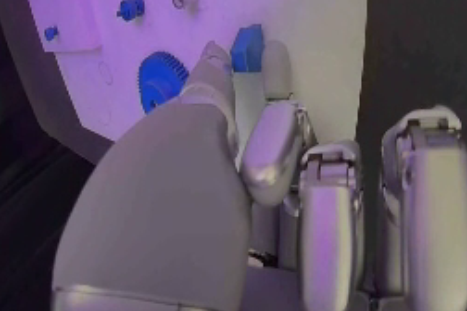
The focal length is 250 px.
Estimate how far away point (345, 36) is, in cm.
12.8
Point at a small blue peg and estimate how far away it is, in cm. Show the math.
Position in the image: (247, 49)
Edges: (247, 26), (247, 71)
Span in the image = 71 − 26 = 45 px
Real span ≈ 2.4 cm
Distance from the camera = focal length × real span ÷ span in the image = 250 × 2.4 ÷ 45 = 13.3 cm
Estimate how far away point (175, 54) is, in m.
0.19
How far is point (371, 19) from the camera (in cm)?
11.8
